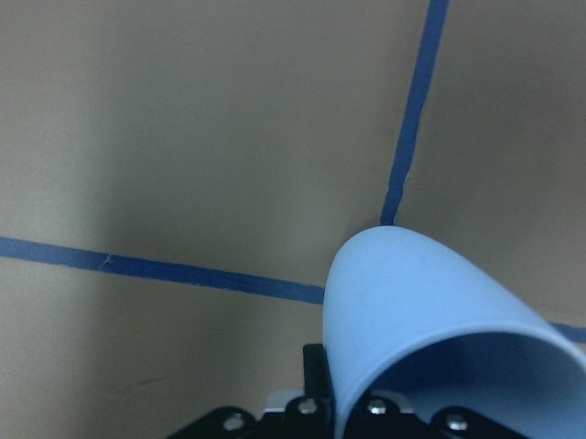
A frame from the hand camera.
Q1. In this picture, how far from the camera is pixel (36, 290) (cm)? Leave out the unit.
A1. 21.6

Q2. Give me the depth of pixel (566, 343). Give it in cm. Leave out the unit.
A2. 14.6

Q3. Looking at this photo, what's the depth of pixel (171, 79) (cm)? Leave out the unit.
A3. 20.5

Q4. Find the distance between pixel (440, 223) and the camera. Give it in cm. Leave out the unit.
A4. 22.8

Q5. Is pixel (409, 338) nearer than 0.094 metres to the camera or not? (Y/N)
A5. N

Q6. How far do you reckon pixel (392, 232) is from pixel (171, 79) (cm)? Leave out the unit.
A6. 12.9

